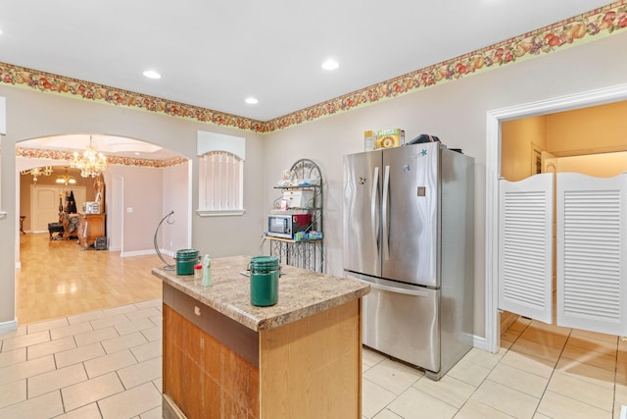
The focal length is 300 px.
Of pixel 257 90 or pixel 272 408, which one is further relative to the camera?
pixel 257 90

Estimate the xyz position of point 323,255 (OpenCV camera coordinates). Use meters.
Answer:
(0.14, 0.64, 4.22)

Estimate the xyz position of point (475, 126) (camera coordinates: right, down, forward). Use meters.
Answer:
(1.51, -0.77, 2.83)

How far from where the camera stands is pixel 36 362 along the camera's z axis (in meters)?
2.60

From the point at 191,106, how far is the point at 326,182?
220 cm

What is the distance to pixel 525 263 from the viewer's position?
2602 millimetres

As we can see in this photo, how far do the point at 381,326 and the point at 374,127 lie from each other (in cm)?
220

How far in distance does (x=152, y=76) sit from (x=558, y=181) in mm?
4007

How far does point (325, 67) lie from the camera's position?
3.06 m

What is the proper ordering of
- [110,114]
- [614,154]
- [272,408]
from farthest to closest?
[614,154]
[110,114]
[272,408]

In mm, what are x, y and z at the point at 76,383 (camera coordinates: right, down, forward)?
(-1811, 1327, 2330)

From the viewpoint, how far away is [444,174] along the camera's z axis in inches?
94.8

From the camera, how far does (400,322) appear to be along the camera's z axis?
258 cm

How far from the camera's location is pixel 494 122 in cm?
271

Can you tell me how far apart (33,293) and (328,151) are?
4775 mm

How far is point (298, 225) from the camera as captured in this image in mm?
3969

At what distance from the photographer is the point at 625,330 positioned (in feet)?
7.14

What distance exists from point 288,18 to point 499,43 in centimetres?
183

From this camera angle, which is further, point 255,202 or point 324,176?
point 255,202

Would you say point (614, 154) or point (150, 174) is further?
point (150, 174)

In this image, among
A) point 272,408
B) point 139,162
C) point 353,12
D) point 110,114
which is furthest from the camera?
point 139,162

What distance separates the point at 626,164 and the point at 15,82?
739 cm

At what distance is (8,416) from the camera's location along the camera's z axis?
1957 millimetres
